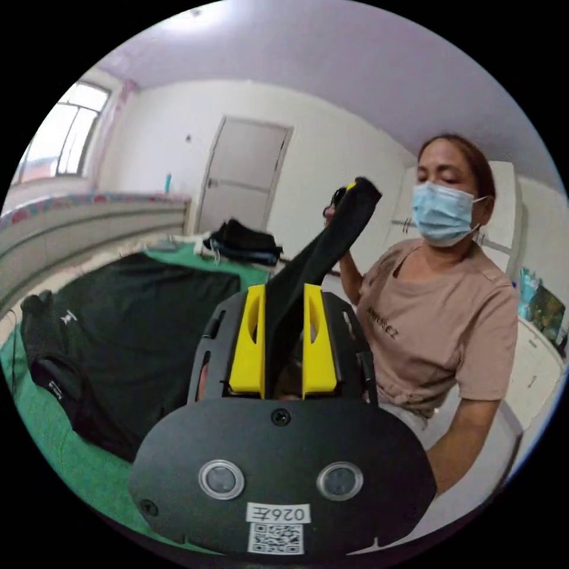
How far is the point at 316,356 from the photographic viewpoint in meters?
0.074

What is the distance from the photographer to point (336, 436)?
0.131 ft

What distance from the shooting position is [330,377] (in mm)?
65

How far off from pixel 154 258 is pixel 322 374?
1.050m

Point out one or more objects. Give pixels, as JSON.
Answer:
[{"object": "green bed cover", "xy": [71, 462]}, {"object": "black long-sleeve cotton shirt", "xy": [148, 332]}]

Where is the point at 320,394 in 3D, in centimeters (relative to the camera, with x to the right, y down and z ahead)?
(1.5, 4.4, 6.2)

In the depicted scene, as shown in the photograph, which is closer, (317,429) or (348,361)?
(317,429)

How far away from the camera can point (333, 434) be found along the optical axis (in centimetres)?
4.1

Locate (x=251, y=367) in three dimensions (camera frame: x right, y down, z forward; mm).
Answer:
(-16, 34, 69)

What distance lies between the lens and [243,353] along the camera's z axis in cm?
7.4

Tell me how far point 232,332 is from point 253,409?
0.043 metres

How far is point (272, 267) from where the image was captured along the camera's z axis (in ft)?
3.206

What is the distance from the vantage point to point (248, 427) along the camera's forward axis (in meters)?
0.042

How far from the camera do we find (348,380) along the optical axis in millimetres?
63

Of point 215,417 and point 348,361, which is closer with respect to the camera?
point 215,417

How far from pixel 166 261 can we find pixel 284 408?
104.2 centimetres
